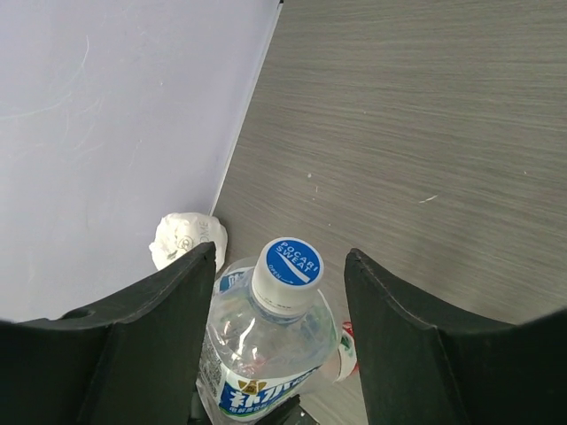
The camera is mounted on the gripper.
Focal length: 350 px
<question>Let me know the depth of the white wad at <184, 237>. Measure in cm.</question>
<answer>65.1 centimetres</answer>
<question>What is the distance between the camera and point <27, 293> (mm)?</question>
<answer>622 millimetres</answer>
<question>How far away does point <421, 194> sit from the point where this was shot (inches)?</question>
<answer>18.7 inches</answer>
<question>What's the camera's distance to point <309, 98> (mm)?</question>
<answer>626 millimetres</answer>
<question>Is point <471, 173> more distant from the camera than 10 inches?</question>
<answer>yep</answer>
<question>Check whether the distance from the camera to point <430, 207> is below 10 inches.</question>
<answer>nope</answer>
